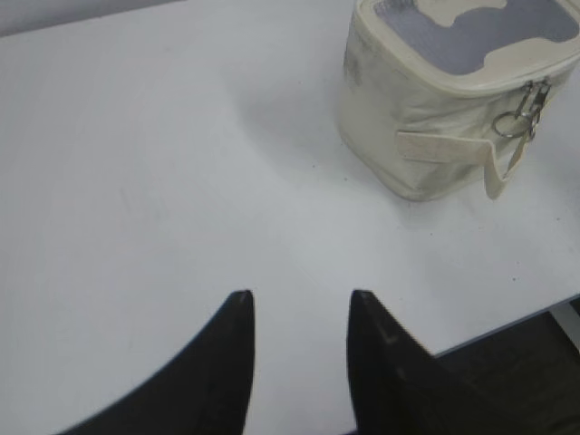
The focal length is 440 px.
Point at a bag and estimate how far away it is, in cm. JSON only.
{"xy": [451, 81], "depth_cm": 31.6}
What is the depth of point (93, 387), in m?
0.330
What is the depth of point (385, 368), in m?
0.081
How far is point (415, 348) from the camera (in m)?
0.088
